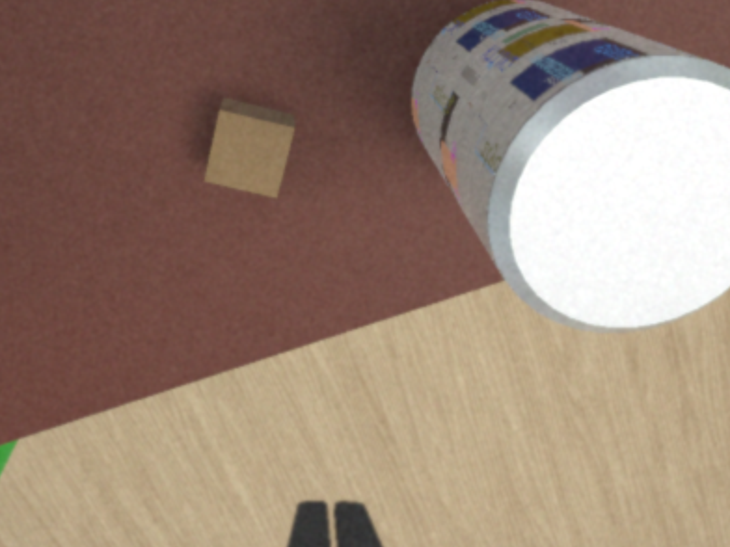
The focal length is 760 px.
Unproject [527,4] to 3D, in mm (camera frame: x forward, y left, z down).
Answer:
(251, -51, -86)

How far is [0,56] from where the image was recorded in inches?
10.25

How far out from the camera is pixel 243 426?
1279 millimetres

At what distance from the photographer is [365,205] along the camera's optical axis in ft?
0.984

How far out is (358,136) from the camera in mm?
288

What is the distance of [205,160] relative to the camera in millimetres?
285

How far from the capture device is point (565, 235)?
177 millimetres

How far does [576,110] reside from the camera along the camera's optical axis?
165 millimetres

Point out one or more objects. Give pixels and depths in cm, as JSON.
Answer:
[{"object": "block", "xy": [250, 147], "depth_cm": 26.6}, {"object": "can", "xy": [600, 162], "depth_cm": 17.0}]

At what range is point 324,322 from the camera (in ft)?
1.052

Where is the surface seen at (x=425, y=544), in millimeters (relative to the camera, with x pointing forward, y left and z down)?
(1424, -103, 490)

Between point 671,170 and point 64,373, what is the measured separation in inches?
9.96
